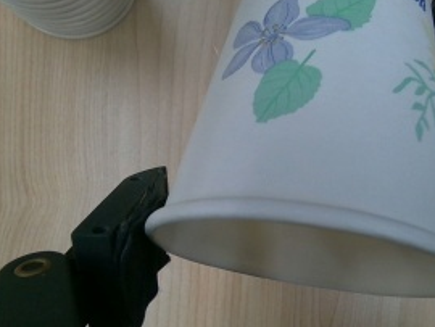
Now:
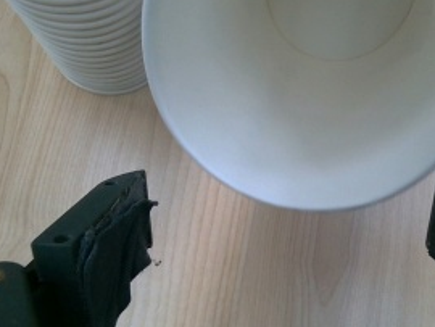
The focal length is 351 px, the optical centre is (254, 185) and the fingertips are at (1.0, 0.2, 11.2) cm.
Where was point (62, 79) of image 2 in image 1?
[25, 26]
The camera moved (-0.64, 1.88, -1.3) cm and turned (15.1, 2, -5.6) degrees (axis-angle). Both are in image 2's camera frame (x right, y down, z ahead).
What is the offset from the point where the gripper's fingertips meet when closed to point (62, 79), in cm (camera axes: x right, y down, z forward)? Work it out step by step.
Same point in image 1: (25, 26)
Lens distortion: small
Corrected for the turn = (25, 26) rotated by (-15.1, -2, 5.6) degrees = (39, 105)
Shift in y = 105 − 79 = 26 px
Pixels from centre = 105 − 185 = -80 px
Depth = (focal length × move down − pixels from centre × move ahead) / shift = (351 × 1.88 − (-80) × (-1.3)) / 26 = (659.88 − 104) / 26 = 555.88 / 26 = 21.4 cm
Right of the camera = (x − centre x) × depth / focal length = (62 − 254) × 21.4 / 351 = -11.7 cm
Down from the camera = (y − centre y) × depth / focal length = (79 − 185) × 21.4 / 351 = -6.5 cm
Offset = (right, down, depth) − fingertips = (-11.7, -6.5, 21.4) − (1.0, 0.2, 11.2) = (-12.7, -6.7, 10.2) cm
Between the fingers? no
